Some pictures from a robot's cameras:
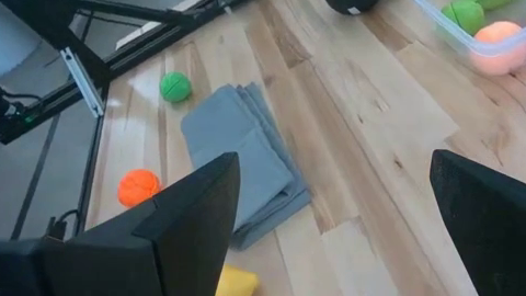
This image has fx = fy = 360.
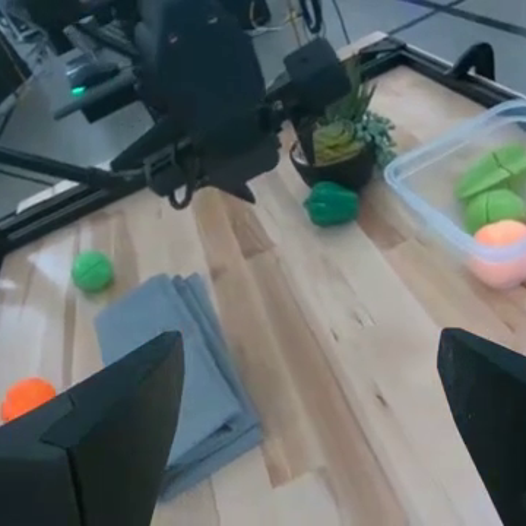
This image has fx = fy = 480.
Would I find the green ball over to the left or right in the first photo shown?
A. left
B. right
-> A
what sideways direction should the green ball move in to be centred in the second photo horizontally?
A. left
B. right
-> B
